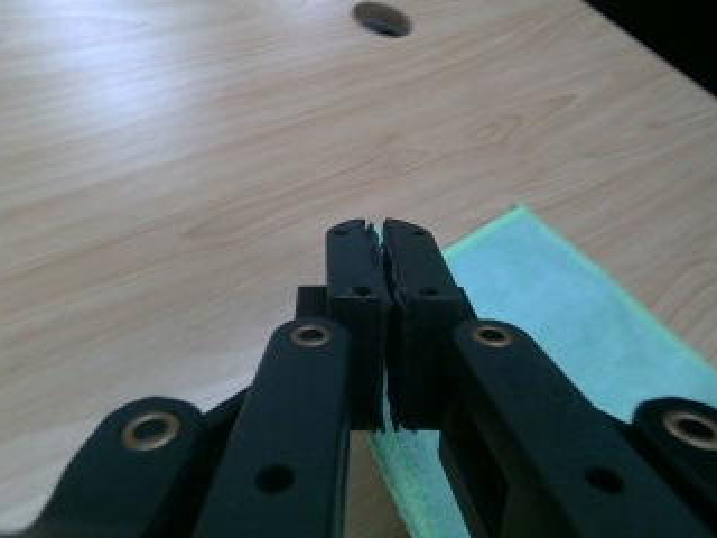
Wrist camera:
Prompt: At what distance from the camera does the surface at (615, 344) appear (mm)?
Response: About 249 millimeters from the camera.

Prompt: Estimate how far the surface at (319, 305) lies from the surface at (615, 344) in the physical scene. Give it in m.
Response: Somewhere around 0.209 meters.

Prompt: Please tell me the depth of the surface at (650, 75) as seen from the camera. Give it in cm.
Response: I'd say 44.4 centimeters.

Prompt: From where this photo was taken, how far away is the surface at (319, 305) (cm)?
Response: The depth is 9.5 centimeters.

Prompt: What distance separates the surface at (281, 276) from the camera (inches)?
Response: 9.0 inches or so.

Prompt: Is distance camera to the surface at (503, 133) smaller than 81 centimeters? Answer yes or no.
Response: yes

